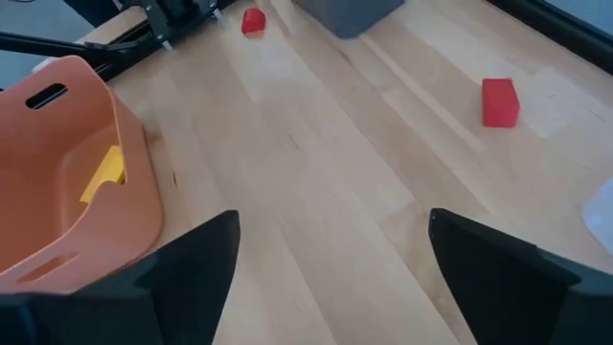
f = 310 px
Q1. What would it take, sideways and vertically, for the arm to point at the red block @ (501, 102) (millimetres)? Positive means right and down.
A1. (190, -11)

Q2. Depth reading at the red block @ (501, 102) (millimetres)?
A2. 312

Q3. tcp to the yellow block @ (111, 171) along the approach axis, how far
Measure in millimetres.
A3. 289

Q4. Checking alignment with the yellow block @ (111, 171): does the arm go left or right?
A4. left

